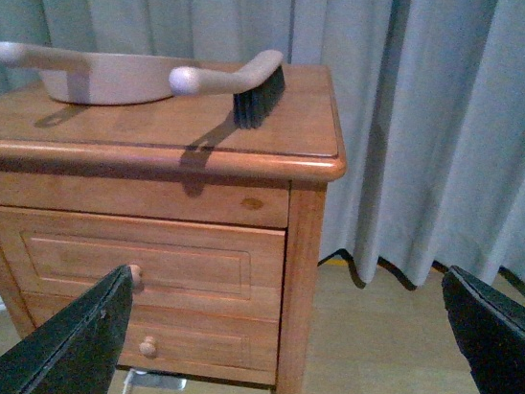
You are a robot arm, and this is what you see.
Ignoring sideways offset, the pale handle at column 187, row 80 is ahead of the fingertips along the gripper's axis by 19 centimeters.
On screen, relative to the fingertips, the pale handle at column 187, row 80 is higher.
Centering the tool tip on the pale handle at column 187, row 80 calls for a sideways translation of 5 centimeters to the left.
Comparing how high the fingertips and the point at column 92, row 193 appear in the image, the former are lower.
